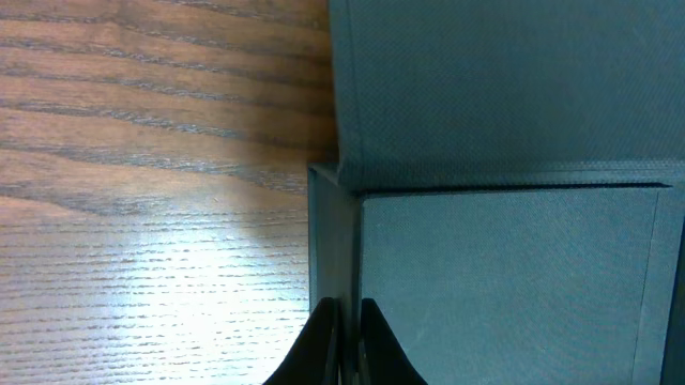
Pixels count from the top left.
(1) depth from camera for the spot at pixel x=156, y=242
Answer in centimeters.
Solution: 14
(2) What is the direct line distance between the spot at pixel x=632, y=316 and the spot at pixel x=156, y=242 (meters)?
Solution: 0.24
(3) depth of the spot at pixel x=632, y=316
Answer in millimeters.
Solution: 186
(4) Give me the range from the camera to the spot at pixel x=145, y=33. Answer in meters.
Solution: 0.13
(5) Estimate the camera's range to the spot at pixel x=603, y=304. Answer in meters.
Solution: 0.18
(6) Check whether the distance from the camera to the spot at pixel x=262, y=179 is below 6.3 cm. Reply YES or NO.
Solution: NO.
